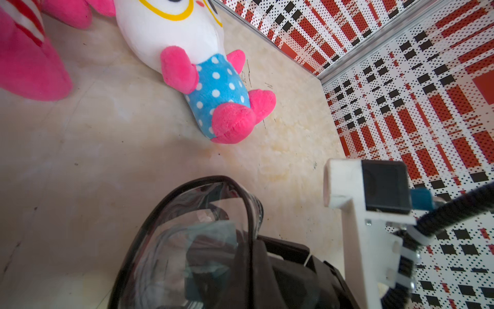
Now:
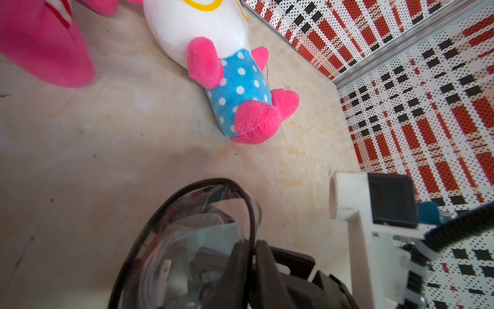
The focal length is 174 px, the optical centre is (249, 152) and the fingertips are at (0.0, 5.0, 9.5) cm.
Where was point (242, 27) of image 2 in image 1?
[214, 33]
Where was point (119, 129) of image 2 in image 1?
[99, 137]
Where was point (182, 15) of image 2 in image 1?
[153, 25]
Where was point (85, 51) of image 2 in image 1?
[60, 65]
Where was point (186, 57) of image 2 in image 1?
[160, 65]
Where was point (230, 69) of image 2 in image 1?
[205, 74]
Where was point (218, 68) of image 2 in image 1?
[193, 73]
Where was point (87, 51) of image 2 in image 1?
[62, 65]
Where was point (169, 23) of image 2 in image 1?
[141, 34]
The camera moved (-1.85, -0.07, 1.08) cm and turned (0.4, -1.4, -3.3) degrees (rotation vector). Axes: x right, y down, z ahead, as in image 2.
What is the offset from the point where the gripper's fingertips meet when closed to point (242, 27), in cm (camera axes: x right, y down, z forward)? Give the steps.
Same point in image 1: (214, 33)
Lens distortion: small
Corrected for the turn = (214, 33) rotated by (-0.4, 1.4, 3.3) degrees = (225, 34)
Parallax in x = 225 - 242 = -17 px
Pixels from centre = 225 - 249 = -24 px
Depth = (focal length * move right - pixels from centre * move ahead) / parallax = (174 * (-1.85) - (-24) * 1.08) / (-17) = (-321.9 - (-25.92)) / (-17) = -295.98 / (-17) = 17.4 cm
Right of the camera ≈ -0.7 cm
Down from the camera ≈ -11.8 cm
Offset = (right, down, depth) - fingertips = (-0.7, -11.8, 17.4) - (0.0, 5.0, 9.5) = (-0.7, -16.8, 7.9) cm
Between the fingers? no
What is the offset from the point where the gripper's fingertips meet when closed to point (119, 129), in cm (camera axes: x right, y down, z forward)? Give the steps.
Same point in image 1: (99, 137)
Lens distortion: small
Corrected for the turn = (99, 137) rotated by (-0.4, 1.4, 3.3) degrees = (107, 130)
Parallax in x = 107 - 119 = -12 px
Pixels from centre = 107 - 249 = -142 px
Depth = (focal length * move right - pixels from centre * move ahead) / parallax = (174 * (-1.85) - (-142) * 1.08) / (-12) = (-321.9 - (-153.36)) / (-12) = -168.54 / (-12) = 14.0 cm
Right of the camera = (x - centre x) * depth / focal length = (119 - 249) * 14.0 / 174 = -10.5 cm
Down from the camera = (y - centre y) * depth / focal length = (129 - 152) * 14.0 / 174 = -1.9 cm
Offset = (right, down, depth) - fingertips = (-10.5, -1.9, 14.0) - (0.0, 5.0, 9.5) = (-10.5, -6.9, 4.5) cm
Between the fingers? no
